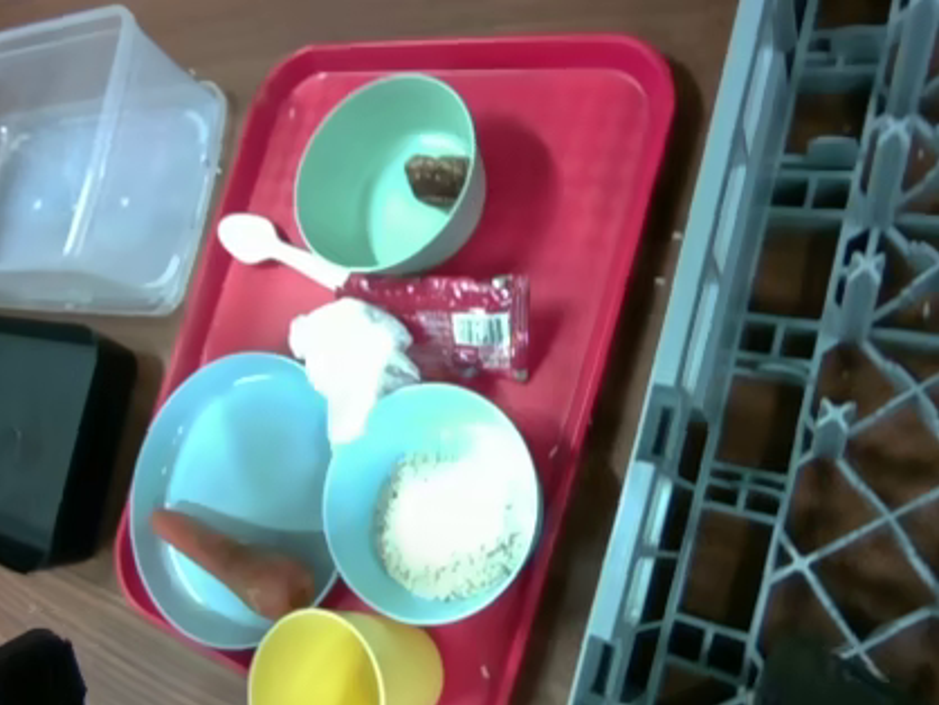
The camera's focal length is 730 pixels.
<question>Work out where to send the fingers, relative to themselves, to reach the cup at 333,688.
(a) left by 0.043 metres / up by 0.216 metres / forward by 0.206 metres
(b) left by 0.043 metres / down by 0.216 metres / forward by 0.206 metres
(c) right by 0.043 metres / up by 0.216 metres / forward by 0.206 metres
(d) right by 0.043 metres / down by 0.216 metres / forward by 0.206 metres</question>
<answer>(b) left by 0.043 metres / down by 0.216 metres / forward by 0.206 metres</answer>
